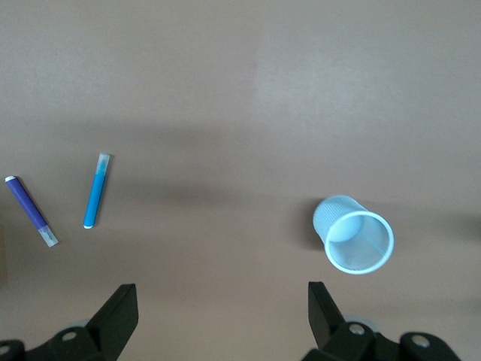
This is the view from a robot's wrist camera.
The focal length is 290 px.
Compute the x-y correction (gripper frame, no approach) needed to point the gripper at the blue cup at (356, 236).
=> 19.9 centimetres to the right, then 6.5 centimetres down.
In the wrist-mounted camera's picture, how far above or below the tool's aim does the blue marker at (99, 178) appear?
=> 2.9 centimetres up.
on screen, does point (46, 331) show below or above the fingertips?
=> Below.
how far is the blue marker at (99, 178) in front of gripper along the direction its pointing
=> 30.9 centimetres.
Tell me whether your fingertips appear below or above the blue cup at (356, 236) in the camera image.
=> Below.
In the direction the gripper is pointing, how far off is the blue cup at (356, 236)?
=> 30.0 centimetres.
